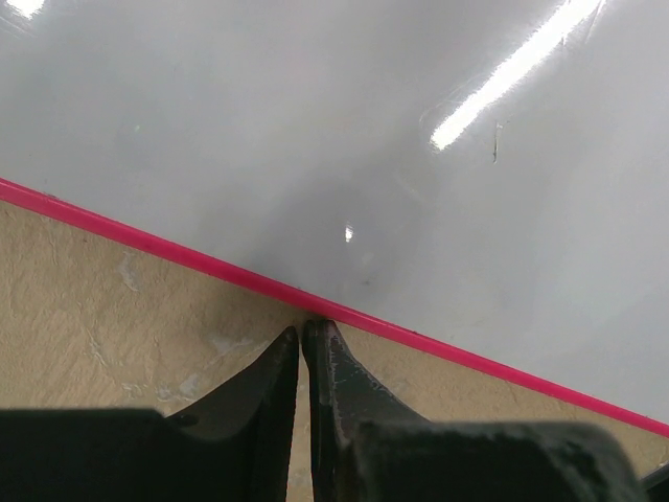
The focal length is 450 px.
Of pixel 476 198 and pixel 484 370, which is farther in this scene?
pixel 484 370

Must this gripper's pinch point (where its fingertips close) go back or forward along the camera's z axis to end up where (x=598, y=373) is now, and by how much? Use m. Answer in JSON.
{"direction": "forward", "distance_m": 0.023}

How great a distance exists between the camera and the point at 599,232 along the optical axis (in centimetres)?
14.1

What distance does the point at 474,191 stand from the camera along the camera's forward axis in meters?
0.130

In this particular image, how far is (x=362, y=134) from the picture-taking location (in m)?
0.119

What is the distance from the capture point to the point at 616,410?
0.599 feet

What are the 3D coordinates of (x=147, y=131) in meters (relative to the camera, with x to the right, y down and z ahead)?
(-0.047, -0.030, 0.112)

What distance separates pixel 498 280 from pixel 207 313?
9.3 cm

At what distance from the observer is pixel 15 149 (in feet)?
0.358

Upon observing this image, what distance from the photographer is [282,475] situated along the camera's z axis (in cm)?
9.3

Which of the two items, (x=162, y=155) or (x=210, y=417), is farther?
(x=162, y=155)

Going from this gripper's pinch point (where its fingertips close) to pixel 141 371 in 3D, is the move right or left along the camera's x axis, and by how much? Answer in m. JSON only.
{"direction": "left", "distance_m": 0.055}

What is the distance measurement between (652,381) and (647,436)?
0.119 feet

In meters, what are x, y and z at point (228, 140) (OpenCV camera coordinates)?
(-0.027, -0.028, 0.116)

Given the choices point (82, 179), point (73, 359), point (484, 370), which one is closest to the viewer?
point (82, 179)

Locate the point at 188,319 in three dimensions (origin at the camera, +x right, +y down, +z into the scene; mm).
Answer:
(-45, 21, 138)

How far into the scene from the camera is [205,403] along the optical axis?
3.28 inches

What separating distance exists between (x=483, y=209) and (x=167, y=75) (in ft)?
0.304

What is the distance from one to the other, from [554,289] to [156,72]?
0.136 m

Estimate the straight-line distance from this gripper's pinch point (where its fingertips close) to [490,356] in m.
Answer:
0.066

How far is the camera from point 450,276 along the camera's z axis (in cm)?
14.2

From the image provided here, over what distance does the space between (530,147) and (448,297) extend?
0.170 feet

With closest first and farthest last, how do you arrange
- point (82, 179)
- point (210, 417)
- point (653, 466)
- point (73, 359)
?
point (210, 417) < point (82, 179) < point (73, 359) < point (653, 466)

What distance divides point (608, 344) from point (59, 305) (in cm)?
18.7

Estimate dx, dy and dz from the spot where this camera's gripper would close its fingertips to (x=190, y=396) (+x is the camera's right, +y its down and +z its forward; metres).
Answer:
(-0.041, 0.024, 0.005)

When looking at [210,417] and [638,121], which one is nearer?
[210,417]

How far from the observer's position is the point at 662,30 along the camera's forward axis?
0.374 ft
